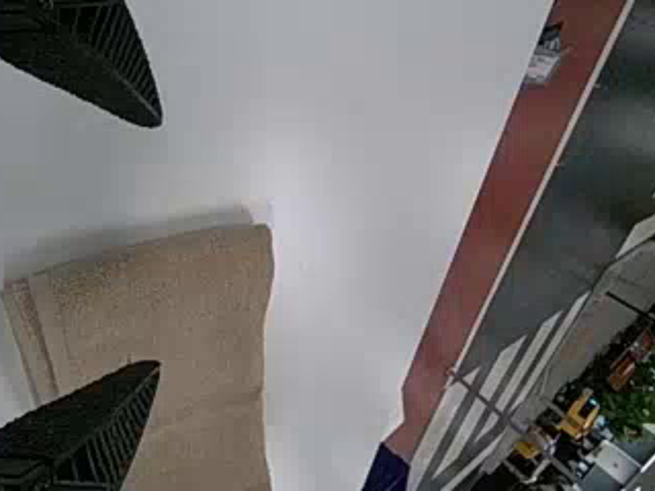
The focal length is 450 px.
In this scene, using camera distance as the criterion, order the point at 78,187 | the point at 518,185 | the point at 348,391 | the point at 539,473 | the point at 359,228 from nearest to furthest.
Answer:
the point at 78,187
the point at 359,228
the point at 348,391
the point at 518,185
the point at 539,473

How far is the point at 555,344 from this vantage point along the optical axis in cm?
583.1

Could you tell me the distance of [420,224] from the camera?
1.728 feet

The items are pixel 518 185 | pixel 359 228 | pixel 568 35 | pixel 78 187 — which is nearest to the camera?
pixel 78 187

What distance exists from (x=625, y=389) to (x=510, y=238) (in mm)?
7795

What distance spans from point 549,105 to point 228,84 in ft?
8.687

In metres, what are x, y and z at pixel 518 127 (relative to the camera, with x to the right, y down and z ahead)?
(1.052, -0.647, 2.394)

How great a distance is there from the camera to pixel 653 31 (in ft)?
9.296

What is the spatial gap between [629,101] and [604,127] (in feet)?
0.974

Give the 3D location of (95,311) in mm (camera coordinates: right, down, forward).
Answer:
(-154, 44, 298)

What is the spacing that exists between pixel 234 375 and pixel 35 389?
0.162 metres

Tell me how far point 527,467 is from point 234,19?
29.356 feet

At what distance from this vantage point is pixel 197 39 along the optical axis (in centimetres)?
25.9

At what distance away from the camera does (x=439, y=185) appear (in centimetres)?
50.9

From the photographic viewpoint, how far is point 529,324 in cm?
443.5

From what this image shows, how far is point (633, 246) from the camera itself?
598.1cm

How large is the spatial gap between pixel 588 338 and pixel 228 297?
808.8cm

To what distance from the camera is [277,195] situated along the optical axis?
36.0 cm

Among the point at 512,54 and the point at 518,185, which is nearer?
the point at 512,54

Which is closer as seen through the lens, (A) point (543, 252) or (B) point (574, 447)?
(A) point (543, 252)

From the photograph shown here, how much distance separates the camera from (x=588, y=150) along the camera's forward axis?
3162 millimetres

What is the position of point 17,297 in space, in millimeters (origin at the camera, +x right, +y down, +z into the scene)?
(-184, 31, 266)

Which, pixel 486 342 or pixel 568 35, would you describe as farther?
pixel 486 342
